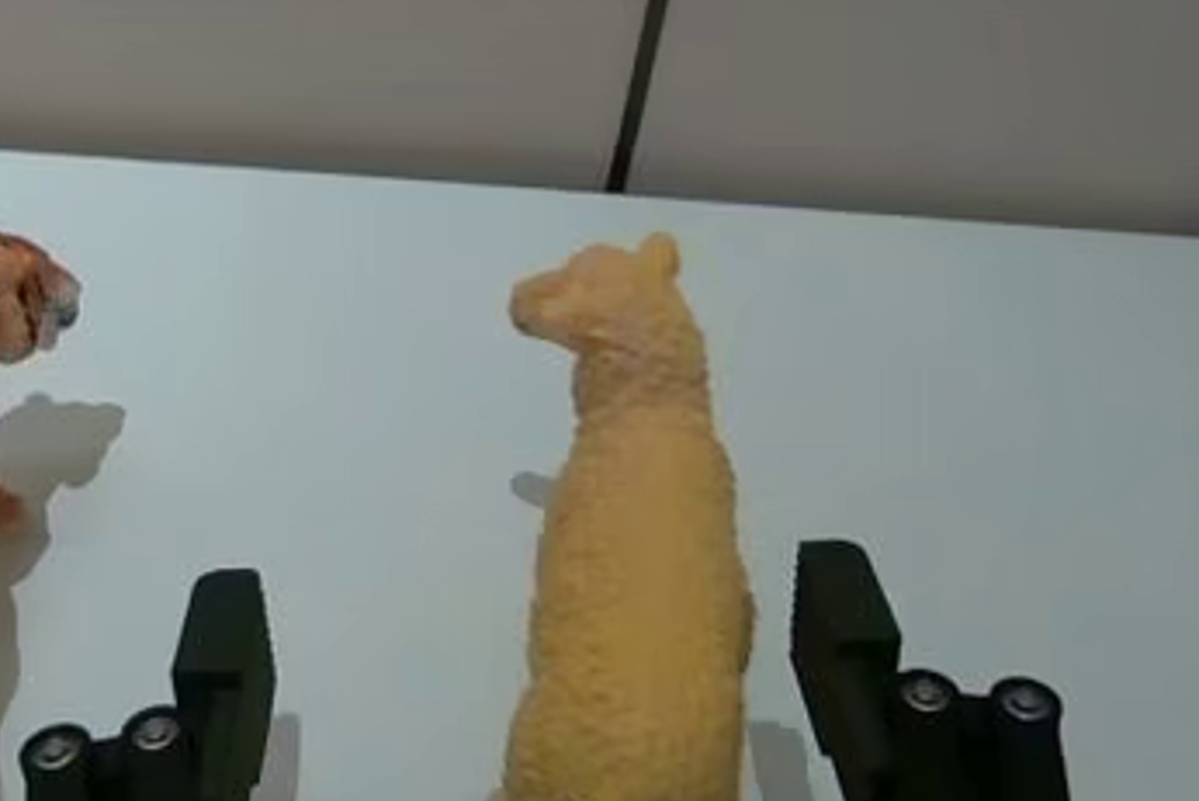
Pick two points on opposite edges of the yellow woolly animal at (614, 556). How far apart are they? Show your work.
True size ≈ 2.6 cm
Edges: (537, 553), (741, 563)
Size in pixels = √((741 - 537)² + (563 - 553)²) = 204 px
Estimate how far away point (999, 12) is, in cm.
27.1
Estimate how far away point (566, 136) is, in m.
0.292
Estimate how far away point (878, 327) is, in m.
0.279
